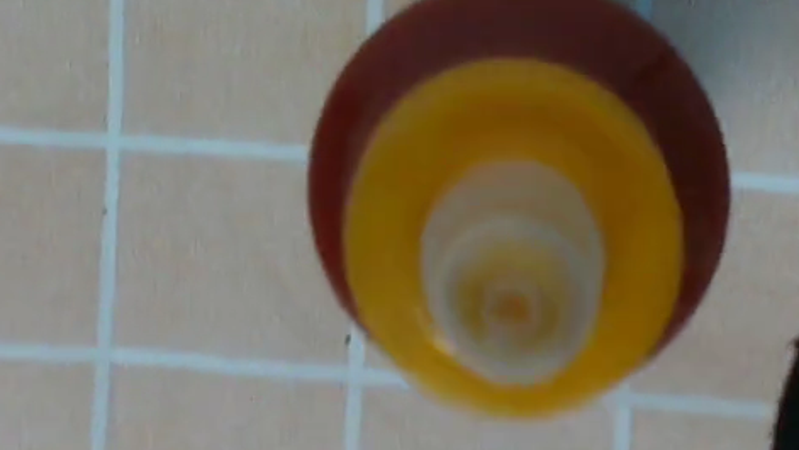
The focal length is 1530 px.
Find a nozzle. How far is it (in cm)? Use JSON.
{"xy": [514, 236], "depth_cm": 13.1}
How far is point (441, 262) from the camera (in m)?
0.134
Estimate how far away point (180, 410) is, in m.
0.283
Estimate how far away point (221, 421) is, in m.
0.282
